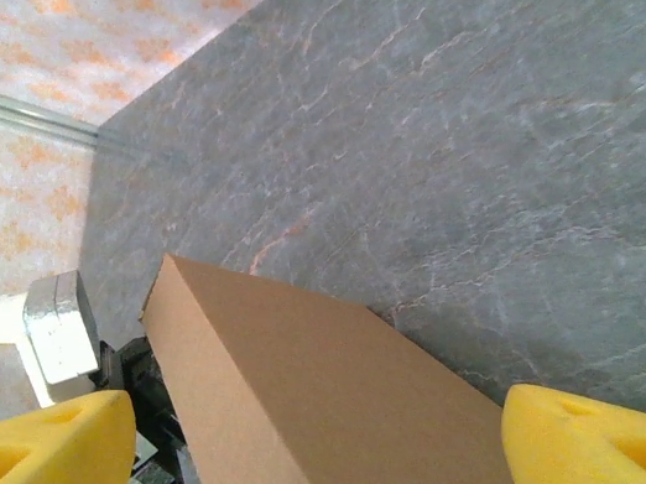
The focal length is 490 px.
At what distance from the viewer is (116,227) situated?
66.5 cm

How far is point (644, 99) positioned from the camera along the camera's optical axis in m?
0.228

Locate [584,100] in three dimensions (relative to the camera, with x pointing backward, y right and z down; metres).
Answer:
(-0.247, 0.134, -0.073)

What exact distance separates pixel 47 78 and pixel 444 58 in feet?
1.904

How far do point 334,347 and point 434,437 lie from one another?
63 millimetres

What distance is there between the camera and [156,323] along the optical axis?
0.227 m

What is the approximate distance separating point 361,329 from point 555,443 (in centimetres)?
19.1

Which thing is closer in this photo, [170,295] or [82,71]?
[170,295]

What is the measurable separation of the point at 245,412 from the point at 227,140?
0.382 meters

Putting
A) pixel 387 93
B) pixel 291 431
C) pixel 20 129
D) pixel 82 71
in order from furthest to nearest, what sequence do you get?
pixel 20 129 > pixel 82 71 > pixel 387 93 > pixel 291 431

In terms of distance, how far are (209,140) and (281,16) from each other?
14.8 cm

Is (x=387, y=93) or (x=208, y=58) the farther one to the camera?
(x=208, y=58)

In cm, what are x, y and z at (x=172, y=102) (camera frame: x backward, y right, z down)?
(-60.0, -19.0, -17.7)

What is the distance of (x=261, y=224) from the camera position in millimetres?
426

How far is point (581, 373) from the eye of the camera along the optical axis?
0.230 m

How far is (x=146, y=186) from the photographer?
0.615 m

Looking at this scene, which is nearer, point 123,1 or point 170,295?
point 170,295

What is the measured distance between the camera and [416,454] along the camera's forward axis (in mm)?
157

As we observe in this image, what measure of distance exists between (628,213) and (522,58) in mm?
107

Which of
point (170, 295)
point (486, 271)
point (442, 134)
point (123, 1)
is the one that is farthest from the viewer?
point (123, 1)

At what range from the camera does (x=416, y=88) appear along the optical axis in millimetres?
327

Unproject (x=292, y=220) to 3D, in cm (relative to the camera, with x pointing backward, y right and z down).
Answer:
(-39.6, -2.5, -1.7)

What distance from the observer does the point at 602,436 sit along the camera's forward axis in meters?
0.071
